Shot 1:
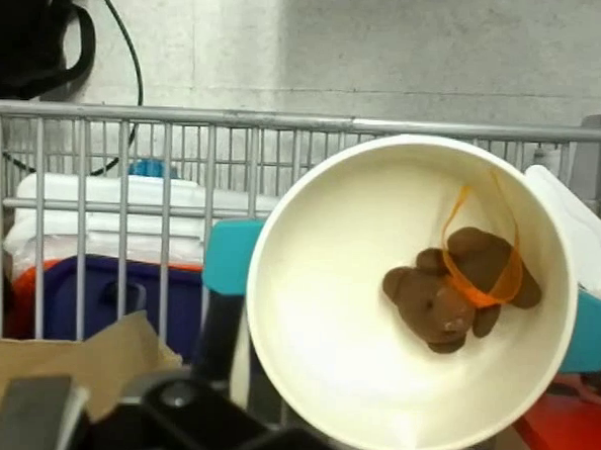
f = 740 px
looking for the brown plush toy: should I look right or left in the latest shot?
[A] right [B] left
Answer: A
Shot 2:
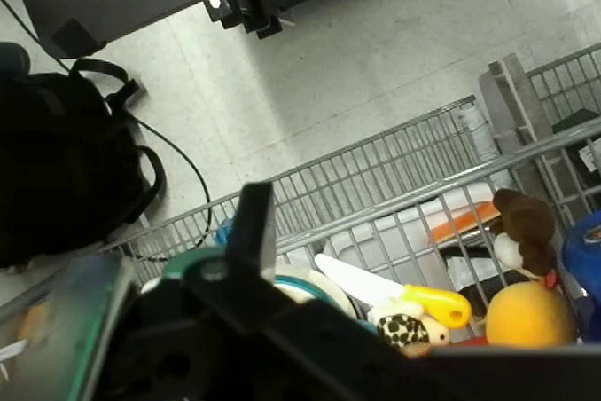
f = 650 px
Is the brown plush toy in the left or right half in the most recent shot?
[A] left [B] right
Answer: B
